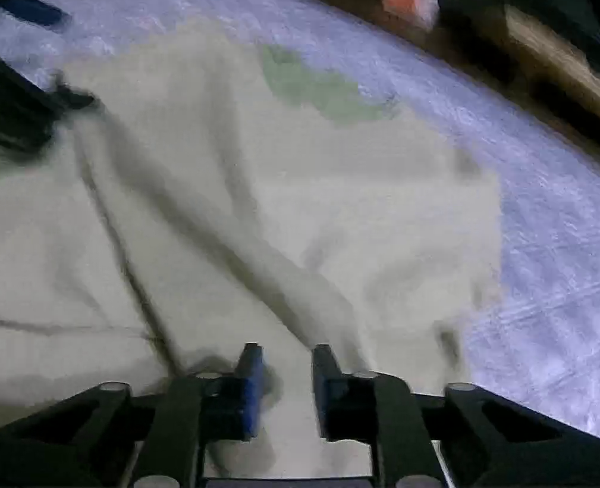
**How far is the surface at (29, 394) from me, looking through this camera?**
around 15.9 cm

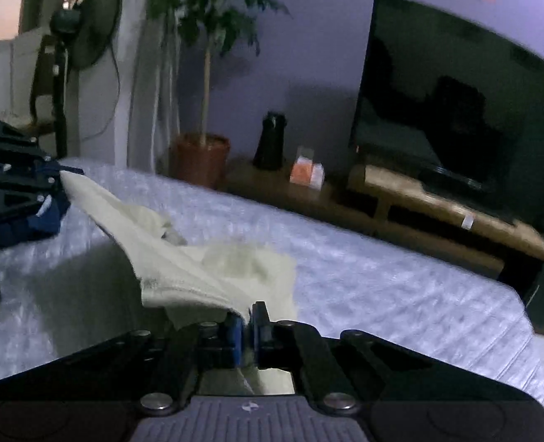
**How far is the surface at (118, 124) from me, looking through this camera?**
around 117.7 cm

